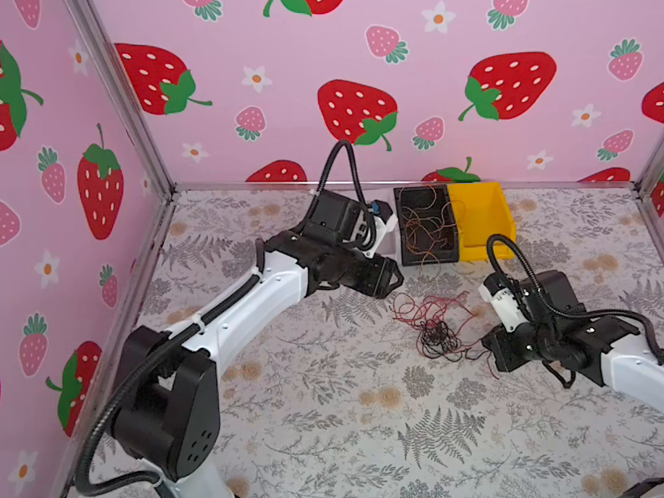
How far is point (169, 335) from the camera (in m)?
0.49
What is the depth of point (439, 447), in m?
0.85
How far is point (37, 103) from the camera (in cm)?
81.6
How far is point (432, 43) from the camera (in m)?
0.99
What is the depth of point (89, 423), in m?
0.91
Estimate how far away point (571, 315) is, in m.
0.68
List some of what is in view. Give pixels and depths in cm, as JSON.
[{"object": "black plastic storage bin", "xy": [440, 220], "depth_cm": 109.8}]
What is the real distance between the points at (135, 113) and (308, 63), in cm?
39.3
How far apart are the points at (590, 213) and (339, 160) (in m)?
0.73
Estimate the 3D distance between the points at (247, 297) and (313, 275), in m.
0.10
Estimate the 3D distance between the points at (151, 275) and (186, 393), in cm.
70.6
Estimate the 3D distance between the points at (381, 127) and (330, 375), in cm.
56.0
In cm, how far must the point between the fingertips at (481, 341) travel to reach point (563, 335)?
22.0
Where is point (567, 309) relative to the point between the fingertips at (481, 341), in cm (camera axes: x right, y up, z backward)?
7.6, 8.4, 19.6
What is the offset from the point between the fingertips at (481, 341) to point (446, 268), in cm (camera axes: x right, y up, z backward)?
-3.5, 11.4, -20.0
